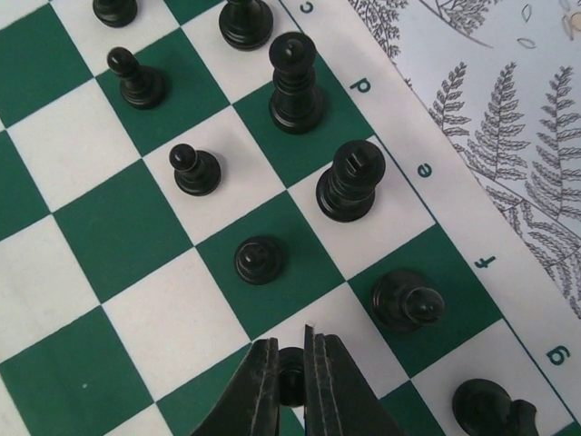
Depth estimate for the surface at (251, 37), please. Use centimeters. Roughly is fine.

About 14 cm.

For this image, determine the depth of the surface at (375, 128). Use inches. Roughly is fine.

About 5 in.

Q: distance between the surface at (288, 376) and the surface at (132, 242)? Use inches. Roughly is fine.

About 3 in.

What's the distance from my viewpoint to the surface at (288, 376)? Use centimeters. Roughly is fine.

About 10 cm.

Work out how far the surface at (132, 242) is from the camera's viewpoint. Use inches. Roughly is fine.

About 5 in.

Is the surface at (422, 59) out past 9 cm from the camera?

Yes.

